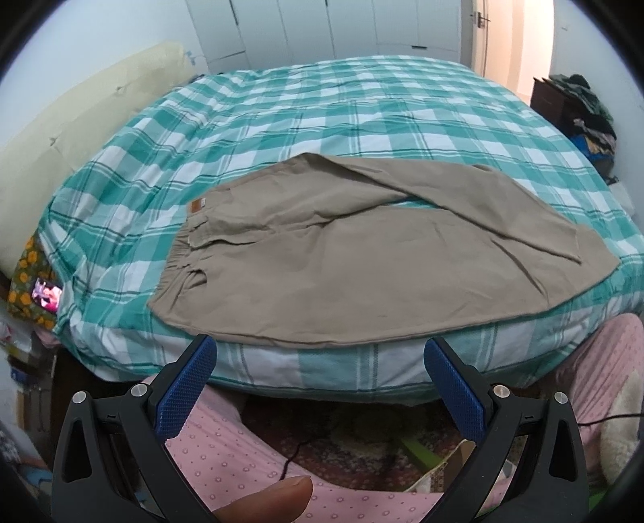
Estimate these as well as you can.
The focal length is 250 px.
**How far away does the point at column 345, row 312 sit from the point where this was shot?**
Somewhere near 31.3 cm.

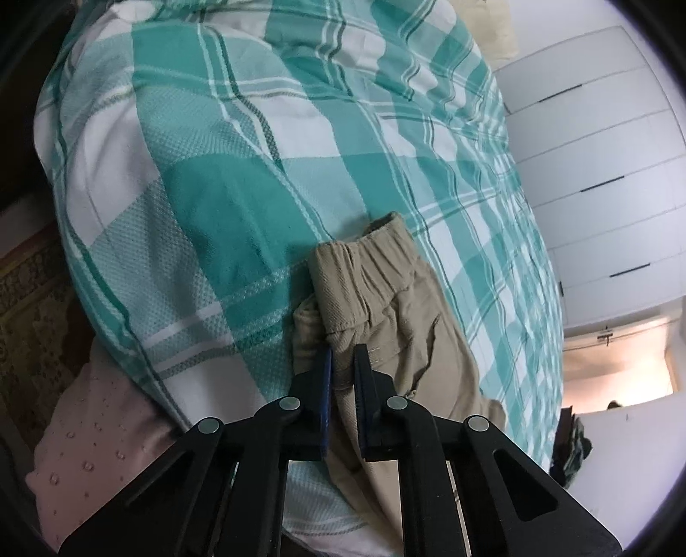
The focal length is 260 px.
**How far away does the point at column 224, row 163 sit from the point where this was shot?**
Somewhere near 12.6 cm.

